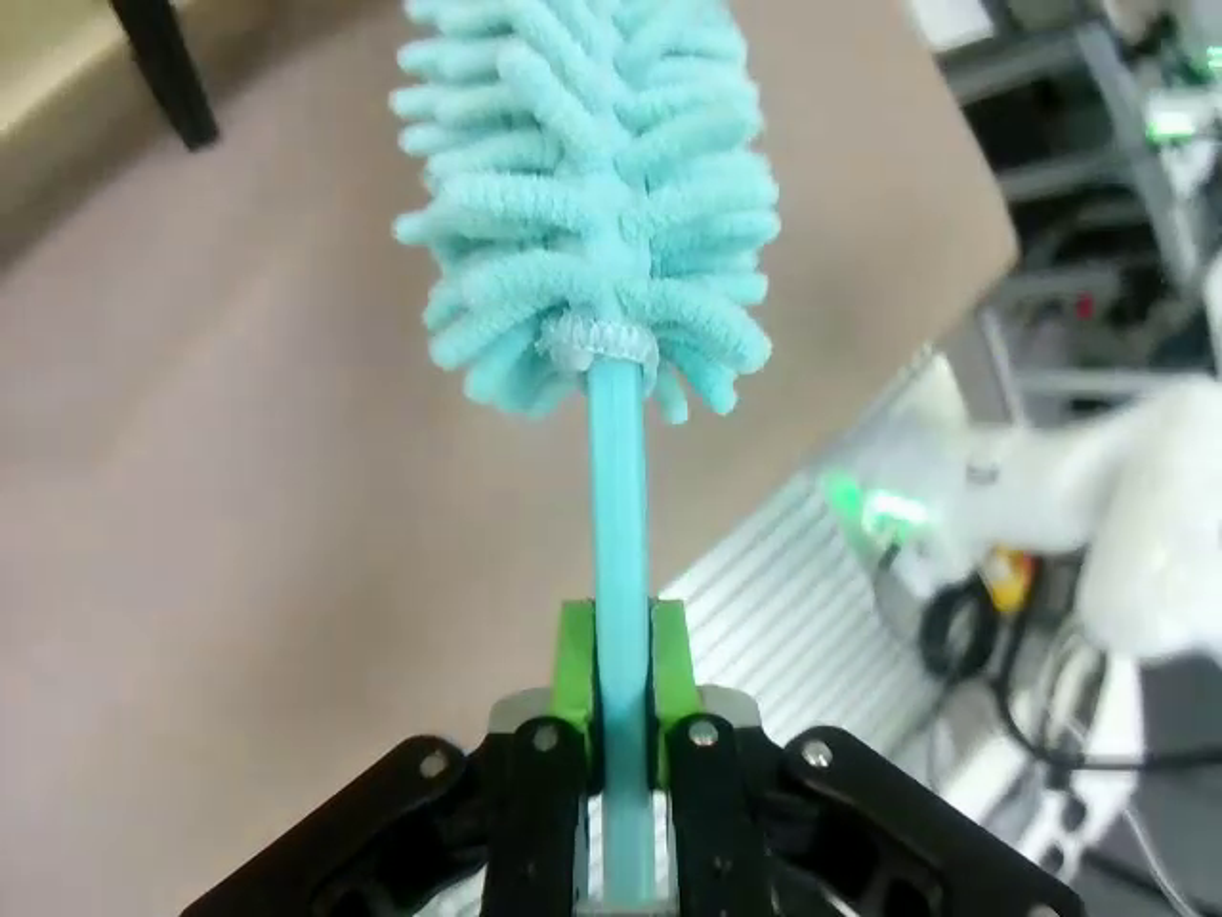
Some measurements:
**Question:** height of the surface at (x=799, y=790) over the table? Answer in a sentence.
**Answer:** It's 36.8 cm up.

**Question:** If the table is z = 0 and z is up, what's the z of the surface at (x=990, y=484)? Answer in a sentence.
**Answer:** It's 3.2 cm up.

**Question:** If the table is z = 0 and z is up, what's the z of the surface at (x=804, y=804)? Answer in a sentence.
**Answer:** Its height is 37.0 cm.

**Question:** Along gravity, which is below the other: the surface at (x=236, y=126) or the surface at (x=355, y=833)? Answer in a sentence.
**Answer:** The surface at (x=236, y=126) is lower.

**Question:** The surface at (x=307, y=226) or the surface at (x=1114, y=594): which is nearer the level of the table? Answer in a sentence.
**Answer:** It's the surface at (x=307, y=226).

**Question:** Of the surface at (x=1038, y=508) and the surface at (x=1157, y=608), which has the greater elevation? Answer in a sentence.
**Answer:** It's the surface at (x=1157, y=608).

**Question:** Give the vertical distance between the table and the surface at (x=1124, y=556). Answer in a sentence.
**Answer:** It's 19.6 cm up.

